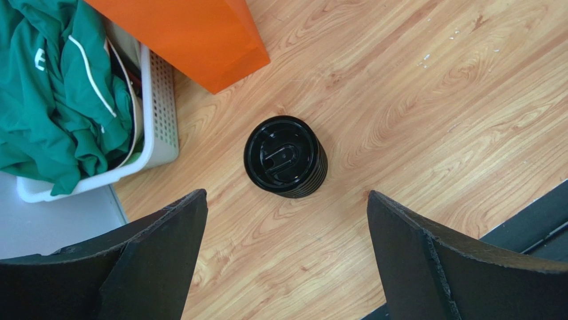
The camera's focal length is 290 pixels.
Operator: What's the additional depth of the point at <345, 88> compared with the point at <314, 147>? I need it in cm.
Robot: 8.7 cm
Operator: Of the point at <56, 235> and the point at <85, 67>, which is a longer way from the camera?
Robot: the point at <56, 235>
Operator: How much farther off is the point at <49, 171> than the point at <533, 221>? I need it in cm.
Robot: 7.0 cm
Operator: What distance is there between the point at <49, 171> and the point at <533, 221>? I need it in cm.
Robot: 60.7 cm
Operator: how far the point at <314, 147> from the point at <345, 88>
I need it in cm.
Robot: 13.5 cm
Operator: If I drew a straight line from the point at <56, 235> to the point at <85, 67>, how long would it be? I need it in cm.
Robot: 26.9 cm
